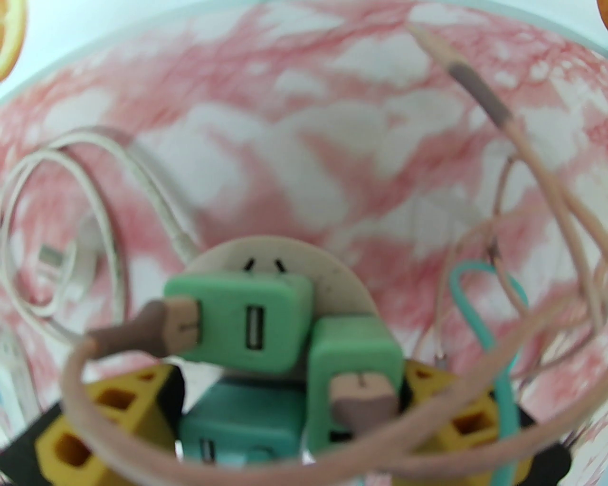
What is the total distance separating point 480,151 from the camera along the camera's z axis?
0.477ft

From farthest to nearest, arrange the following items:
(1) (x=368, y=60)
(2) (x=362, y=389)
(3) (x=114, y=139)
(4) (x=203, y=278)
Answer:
(3) (x=114, y=139)
(1) (x=368, y=60)
(4) (x=203, y=278)
(2) (x=362, y=389)

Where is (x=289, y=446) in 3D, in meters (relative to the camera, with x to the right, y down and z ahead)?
(0.001, 0.060, 0.072)

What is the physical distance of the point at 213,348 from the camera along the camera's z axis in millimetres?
82

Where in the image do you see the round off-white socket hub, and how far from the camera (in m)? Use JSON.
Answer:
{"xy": [332, 279], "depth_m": 0.110}

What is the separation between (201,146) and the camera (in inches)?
6.65

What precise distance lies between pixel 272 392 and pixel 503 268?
0.131m

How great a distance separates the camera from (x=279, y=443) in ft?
0.239

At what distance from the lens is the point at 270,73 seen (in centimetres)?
16.8

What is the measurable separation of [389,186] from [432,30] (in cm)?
11.7

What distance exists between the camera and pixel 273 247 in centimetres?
11.4

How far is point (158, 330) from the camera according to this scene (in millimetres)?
67

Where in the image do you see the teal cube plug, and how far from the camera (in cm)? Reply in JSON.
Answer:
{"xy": [242, 423], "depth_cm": 7.8}

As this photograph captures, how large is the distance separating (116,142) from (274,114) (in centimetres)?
10.6

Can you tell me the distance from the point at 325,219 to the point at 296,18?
0.133m

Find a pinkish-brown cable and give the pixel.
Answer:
(76, 370)

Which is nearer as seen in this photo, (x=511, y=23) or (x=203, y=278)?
(x=203, y=278)

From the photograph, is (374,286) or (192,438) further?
(374,286)

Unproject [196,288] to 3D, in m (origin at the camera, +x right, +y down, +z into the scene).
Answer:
(-0.024, 0.016, 0.084)

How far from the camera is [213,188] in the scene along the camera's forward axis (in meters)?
0.165
